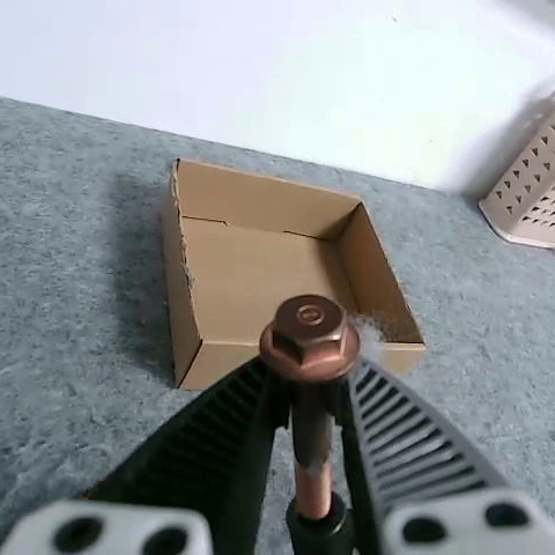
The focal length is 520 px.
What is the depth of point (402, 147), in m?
0.555
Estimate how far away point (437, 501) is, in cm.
7.7
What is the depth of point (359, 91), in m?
0.487
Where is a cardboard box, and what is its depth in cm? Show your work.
Position in the image: (252, 242)
Edges: (167, 276), (385, 258)
Apparent size = √((385 − 167)² + (276 − 258)²) = 219 px
Physical size ≈ 16.1 cm
Depth = focal length × physical size ÷ apparent size = 520 × 16.1 ÷ 219 = 38.2 cm
